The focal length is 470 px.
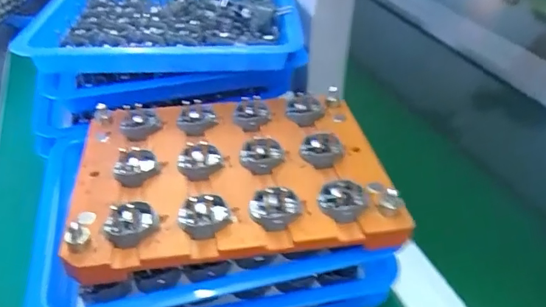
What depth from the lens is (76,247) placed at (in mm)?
240

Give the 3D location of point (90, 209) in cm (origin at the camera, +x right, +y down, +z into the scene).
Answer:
(-10.3, 3.2, 26.5)

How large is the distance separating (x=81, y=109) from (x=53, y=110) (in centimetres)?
2.0

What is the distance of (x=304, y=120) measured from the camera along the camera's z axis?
34.4 cm

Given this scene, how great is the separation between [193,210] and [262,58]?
0.468 feet

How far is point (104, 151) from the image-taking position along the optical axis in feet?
1.018

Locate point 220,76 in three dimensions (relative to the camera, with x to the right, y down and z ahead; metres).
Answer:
(-0.042, -0.060, 0.371)

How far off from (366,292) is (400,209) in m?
0.060

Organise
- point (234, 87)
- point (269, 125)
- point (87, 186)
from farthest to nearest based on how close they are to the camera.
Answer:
1. point (234, 87)
2. point (269, 125)
3. point (87, 186)

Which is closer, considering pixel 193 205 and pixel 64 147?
pixel 193 205

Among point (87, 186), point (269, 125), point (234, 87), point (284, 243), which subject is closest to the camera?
point (284, 243)

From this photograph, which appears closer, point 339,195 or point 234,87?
point 339,195

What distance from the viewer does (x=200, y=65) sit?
353mm

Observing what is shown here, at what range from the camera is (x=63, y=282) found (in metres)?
0.281

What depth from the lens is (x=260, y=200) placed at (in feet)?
0.887

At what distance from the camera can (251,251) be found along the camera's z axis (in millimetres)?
249

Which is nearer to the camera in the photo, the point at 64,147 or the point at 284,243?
the point at 284,243

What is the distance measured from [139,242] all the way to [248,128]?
122 millimetres

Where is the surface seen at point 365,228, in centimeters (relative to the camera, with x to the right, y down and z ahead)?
(5.0, 4.1, 25.7)

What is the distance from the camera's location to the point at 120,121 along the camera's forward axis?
1.094 feet

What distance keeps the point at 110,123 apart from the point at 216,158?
0.287 ft

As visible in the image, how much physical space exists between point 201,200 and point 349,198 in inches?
3.29

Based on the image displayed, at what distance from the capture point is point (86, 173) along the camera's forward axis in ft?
0.953
